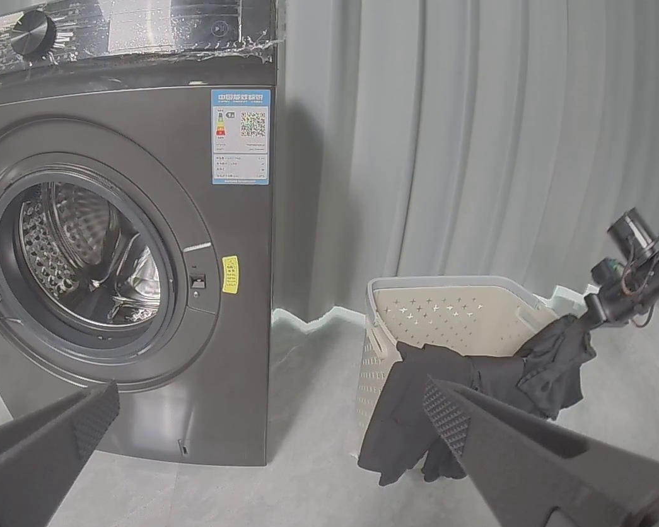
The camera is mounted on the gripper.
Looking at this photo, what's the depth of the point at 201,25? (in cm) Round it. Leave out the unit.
28

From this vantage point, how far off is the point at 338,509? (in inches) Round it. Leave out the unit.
23

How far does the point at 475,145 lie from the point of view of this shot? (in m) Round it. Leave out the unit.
1.03

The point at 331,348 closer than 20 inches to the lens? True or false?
False.

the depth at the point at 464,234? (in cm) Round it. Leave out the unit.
115

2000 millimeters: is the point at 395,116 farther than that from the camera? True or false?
False.

